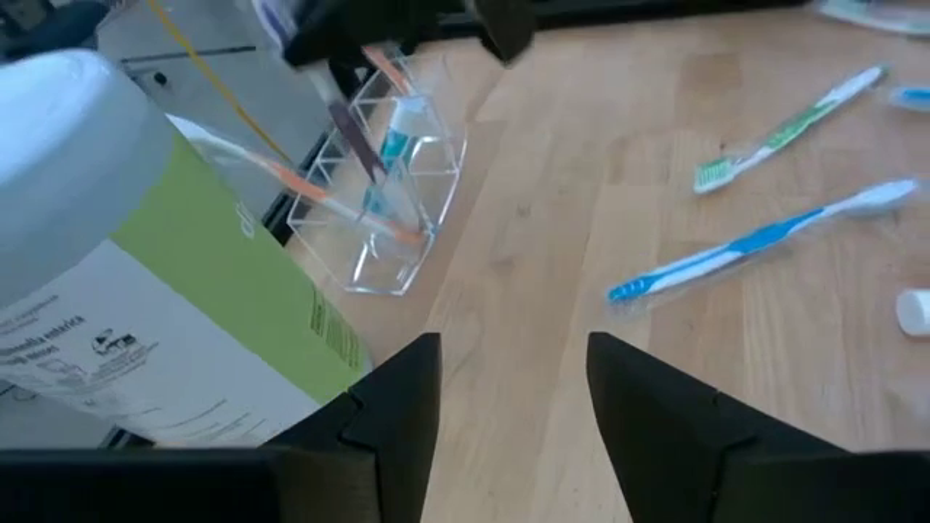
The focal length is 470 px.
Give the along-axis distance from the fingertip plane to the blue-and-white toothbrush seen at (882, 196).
Approx. 0.175 m
